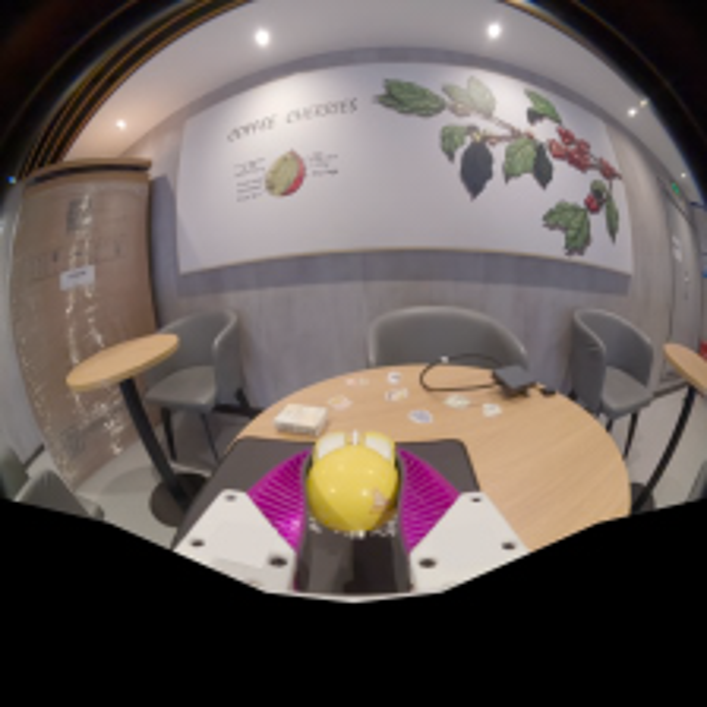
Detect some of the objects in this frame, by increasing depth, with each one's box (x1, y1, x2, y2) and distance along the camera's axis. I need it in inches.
1. small round wooden table: [237, 366, 631, 549], 9.8 in
2. small white box: [275, 404, 328, 436], 14.4 in
3. small sticker: [445, 395, 470, 410], 16.2 in
4. small sticker: [328, 395, 350, 410], 17.4 in
5. small round wooden table: [66, 335, 205, 527], 26.2 in
6. gray chair: [366, 306, 527, 369], 45.1 in
7. gray chair: [145, 309, 259, 464], 58.3 in

